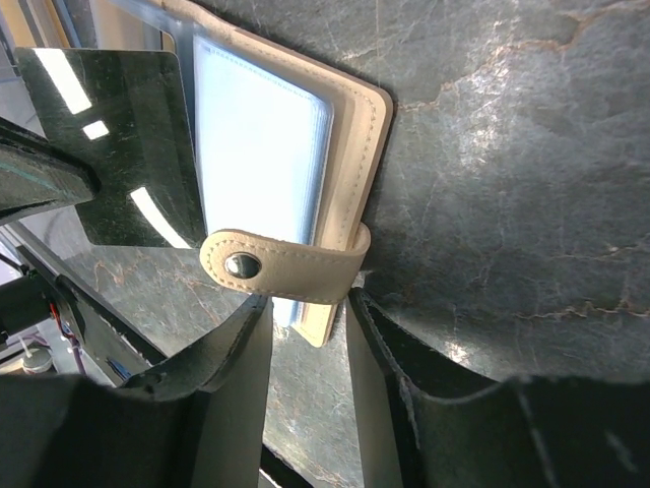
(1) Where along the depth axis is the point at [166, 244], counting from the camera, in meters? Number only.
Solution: 0.200
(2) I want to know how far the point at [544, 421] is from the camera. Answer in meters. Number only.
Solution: 0.032
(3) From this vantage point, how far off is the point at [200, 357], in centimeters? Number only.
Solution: 8.6
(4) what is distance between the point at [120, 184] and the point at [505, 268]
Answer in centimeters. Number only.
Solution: 14.9
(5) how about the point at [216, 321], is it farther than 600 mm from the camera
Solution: no
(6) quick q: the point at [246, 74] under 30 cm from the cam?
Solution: yes
